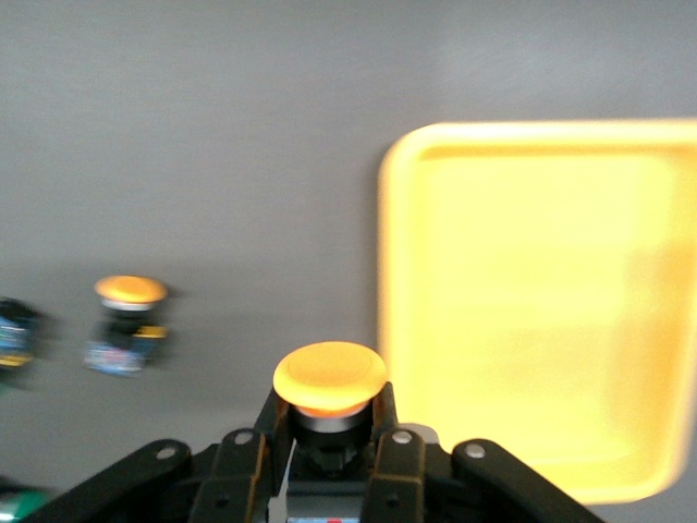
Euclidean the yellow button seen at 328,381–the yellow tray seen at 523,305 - 10.9 inches
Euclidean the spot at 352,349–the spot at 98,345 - 10.5 inches
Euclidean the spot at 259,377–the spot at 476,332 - 7.7 inches
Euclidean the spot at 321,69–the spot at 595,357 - 13.5 inches
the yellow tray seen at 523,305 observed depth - 14.4 inches
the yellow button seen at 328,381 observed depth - 5.4 inches
